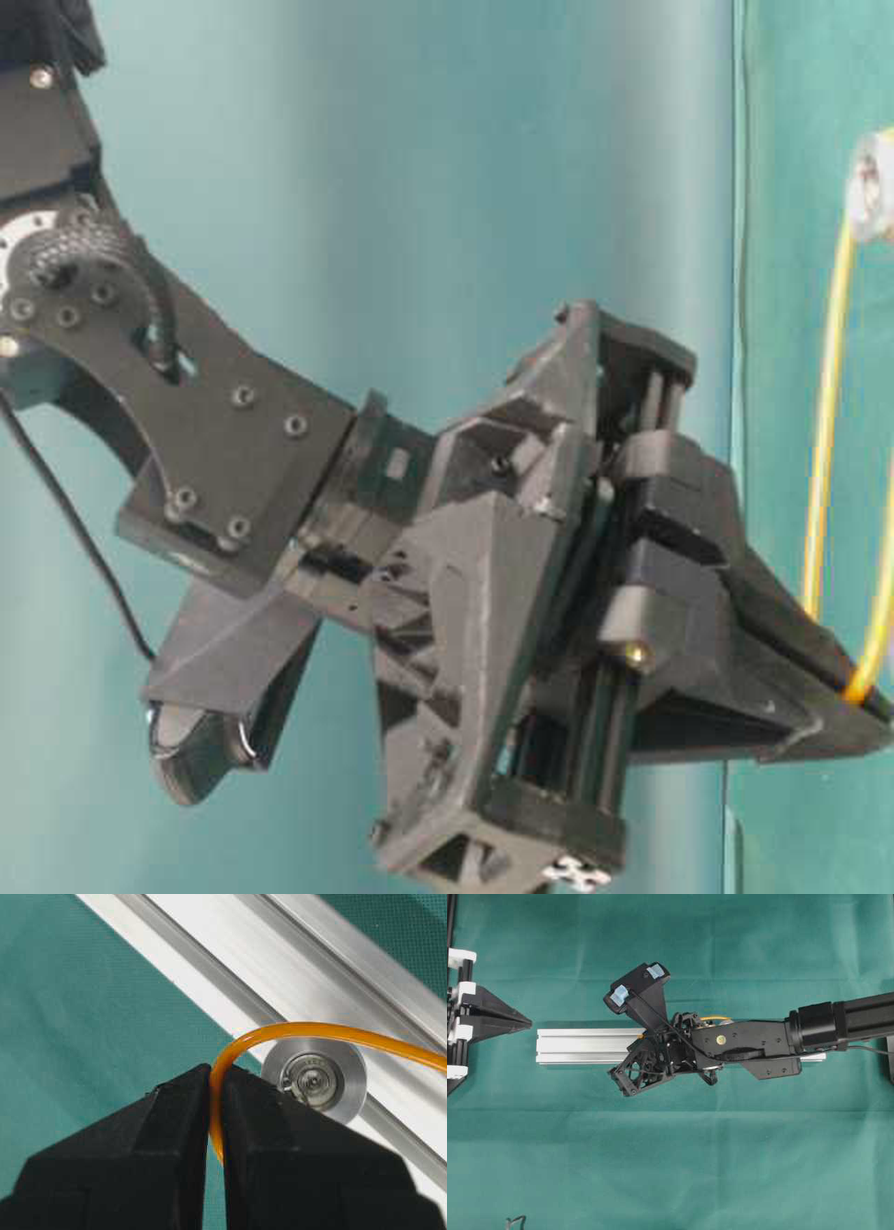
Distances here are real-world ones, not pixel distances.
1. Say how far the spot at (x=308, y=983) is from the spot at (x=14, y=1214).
15.6 cm.
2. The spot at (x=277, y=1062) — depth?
17.6 cm.
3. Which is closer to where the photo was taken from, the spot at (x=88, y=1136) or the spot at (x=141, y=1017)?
The spot at (x=88, y=1136).
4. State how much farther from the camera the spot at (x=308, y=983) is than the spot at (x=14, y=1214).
13.9 cm.
